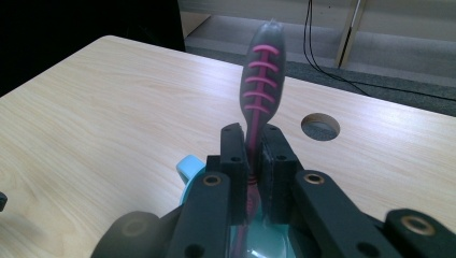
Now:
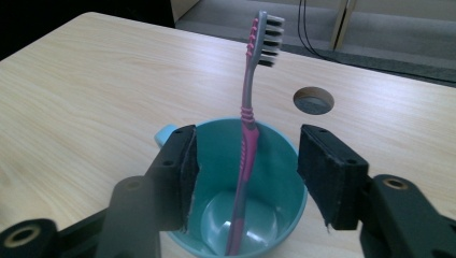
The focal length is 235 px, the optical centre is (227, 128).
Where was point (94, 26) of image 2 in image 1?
[112, 49]
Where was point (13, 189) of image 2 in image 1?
[39, 206]
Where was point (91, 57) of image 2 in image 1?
[110, 79]
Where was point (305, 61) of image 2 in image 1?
[312, 88]
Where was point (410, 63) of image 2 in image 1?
[415, 82]
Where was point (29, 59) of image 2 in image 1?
[53, 80]
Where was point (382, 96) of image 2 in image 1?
[386, 123]
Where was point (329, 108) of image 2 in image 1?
[335, 134]
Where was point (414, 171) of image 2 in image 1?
[417, 199]
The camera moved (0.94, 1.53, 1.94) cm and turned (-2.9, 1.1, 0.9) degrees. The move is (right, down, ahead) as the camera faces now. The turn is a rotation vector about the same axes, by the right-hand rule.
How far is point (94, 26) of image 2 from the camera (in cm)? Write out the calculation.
In image 1: (112, 49)
Lens distortion: small
With the camera's turn undone = (112, 49) rotated by (2.9, -1.1, -0.9) degrees = (103, 37)
Shift in y = 37 - 26 = 11 px
Pixels from centre = 37 - 128 = -91 px
Depth = (focal length * move down - pixels from centre * move ahead) / shift = (235 * 1.53 - (-91) * 1.94) / 11 = (359.55 - (-176.54)) / 11 = 536.09 / 11 = 48.7 cm
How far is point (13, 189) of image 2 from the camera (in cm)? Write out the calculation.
In image 1: (39, 206)
Lens distortion: small
With the camera's turn undone = (39, 206) rotated by (2.9, -1.1, -0.9) degrees = (36, 197)
Shift in x = 36 - 13 = 23 px
Pixels from centre = 36 - 227 = -191 px
Depth = (focal length * move right - pixels from centre * move ahead) / shift = (235 * 0.94 - (-191) * 1.94) / 23 = (220.9 - (-370.54)) / 23 = 591.44 / 23 = 25.7 cm
